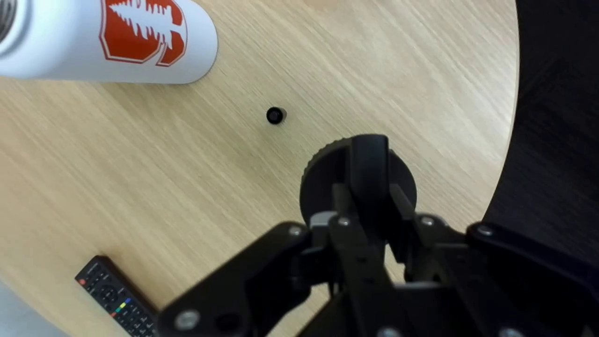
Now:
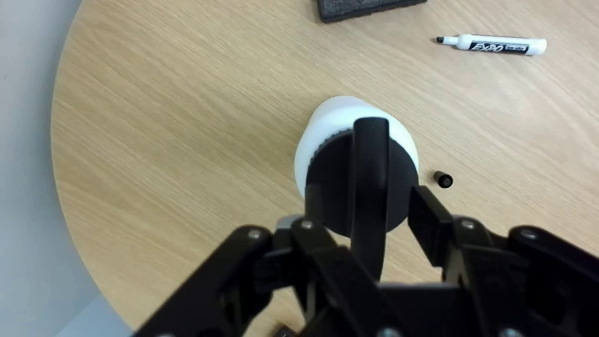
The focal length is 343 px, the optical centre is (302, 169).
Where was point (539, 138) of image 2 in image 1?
[395, 86]
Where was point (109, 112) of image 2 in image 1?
out of view
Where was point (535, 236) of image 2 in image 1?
on the gripper
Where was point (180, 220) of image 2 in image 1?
[12, 117]
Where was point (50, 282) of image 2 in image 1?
out of view
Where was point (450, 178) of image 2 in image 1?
[281, 113]
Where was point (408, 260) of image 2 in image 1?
[239, 208]
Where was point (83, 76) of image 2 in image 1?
out of view
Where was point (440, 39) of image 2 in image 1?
out of view
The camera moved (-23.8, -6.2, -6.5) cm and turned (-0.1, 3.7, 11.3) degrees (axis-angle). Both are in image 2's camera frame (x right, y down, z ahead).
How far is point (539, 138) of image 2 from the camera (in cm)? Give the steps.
Same point in image 1: (395, 86)
Lens distortion: small
With the camera's turn undone = (395, 86) rotated by (0.1, -3.7, -11.3) degrees = (354, 72)
Shift in x = 354 - 539 = -185 px
Pixels from centre = 354 - 302 = 52 px
Depth = (focal length * move right - pixels from centre * move ahead) / shift = (343 * (-23.8) - 52 * (-6.5)) / (-185) = (-8163.4 - (-338)) / (-185) = -7825.4 / (-185) = 42.3 cm
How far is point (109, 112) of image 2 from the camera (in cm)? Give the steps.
Same point in image 1: out of view, so can't triangulate
Estimated depth ≈ 45.4 cm
